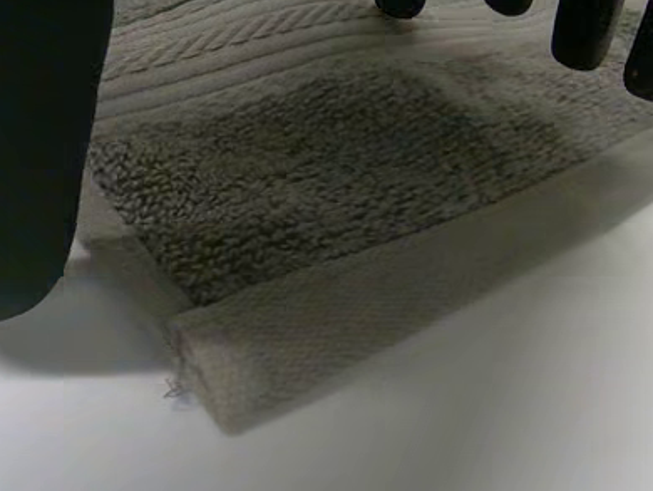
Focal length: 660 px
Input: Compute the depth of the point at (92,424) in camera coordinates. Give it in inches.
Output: 3.8 inches
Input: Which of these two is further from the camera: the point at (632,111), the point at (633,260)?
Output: the point at (632,111)
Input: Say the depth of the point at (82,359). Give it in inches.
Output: 4.1 inches
